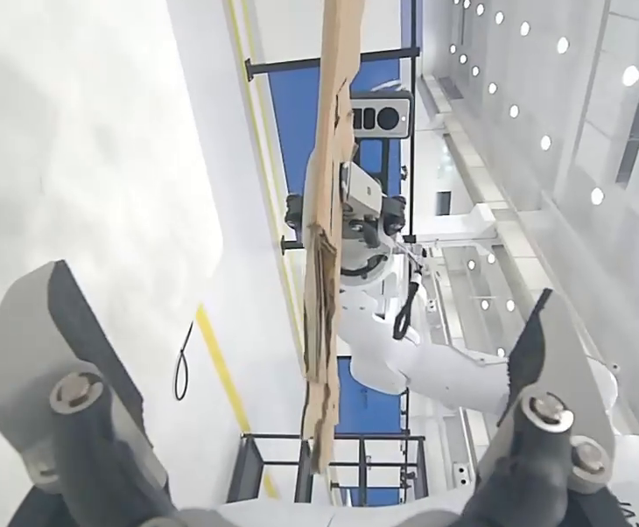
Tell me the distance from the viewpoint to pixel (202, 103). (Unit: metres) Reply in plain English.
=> About 2.20 metres from the camera.
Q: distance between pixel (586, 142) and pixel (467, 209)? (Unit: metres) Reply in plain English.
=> Around 2.06 metres.
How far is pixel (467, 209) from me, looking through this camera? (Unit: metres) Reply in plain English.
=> Estimated at 6.85 metres.
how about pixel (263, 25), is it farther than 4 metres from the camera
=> No.
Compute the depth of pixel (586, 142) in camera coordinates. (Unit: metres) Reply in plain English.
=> Around 5.09 metres.
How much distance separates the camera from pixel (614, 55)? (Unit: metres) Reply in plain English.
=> The depth is 4.56 metres.
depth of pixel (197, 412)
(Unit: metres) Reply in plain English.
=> It's 1.92 metres away.
